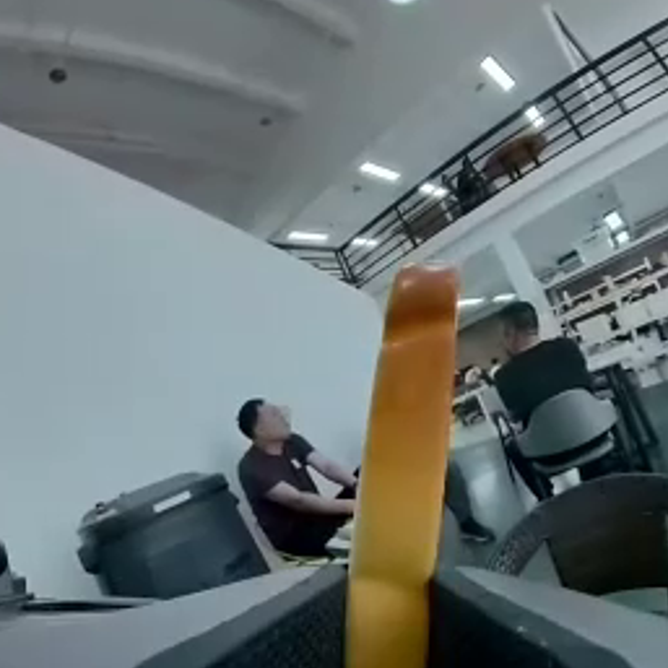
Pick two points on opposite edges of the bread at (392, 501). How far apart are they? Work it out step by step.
Actual size ≈ 2.3 cm
Opposite edges: (359, 498), (442, 507)
Apparent size = √((442 − 359)² + (507 − 498)²) = 83 px
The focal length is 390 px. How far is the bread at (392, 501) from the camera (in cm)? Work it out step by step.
Depth = focal length × actual size / apparent size = 390 × 2.3 / 83 = 10.8 cm
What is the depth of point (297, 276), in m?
3.062
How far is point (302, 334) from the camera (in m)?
2.869
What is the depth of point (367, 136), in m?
5.661
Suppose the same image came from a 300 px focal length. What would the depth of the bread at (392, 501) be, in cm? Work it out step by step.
Depth = focal length × actual size / apparent size = 300 × 2.3 / 83 = 8.3 cm
